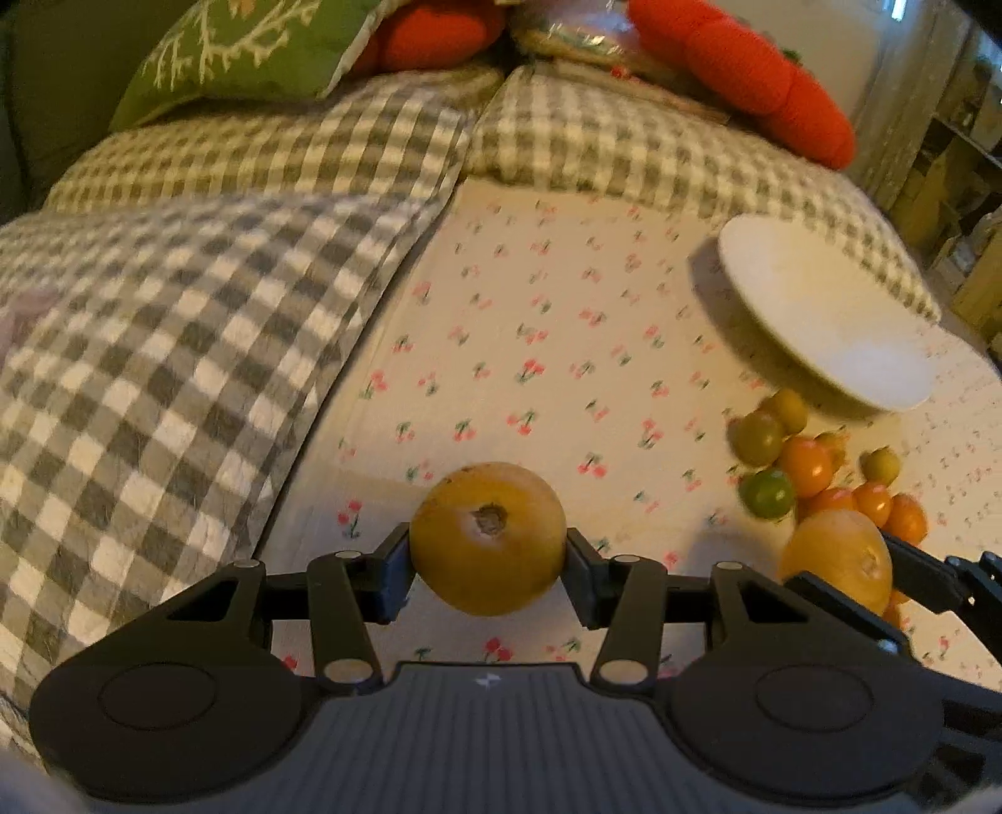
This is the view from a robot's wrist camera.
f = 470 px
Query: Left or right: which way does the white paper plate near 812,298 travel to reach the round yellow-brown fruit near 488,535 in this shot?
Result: Left
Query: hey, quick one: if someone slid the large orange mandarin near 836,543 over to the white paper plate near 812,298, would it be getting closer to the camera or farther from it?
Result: Farther
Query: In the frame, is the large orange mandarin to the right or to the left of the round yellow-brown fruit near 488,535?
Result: Right
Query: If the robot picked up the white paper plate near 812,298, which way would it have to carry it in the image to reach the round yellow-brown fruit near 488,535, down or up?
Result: Down
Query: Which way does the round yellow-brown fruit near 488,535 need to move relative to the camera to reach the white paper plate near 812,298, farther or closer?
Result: Farther
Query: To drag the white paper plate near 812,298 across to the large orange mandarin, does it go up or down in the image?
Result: Down
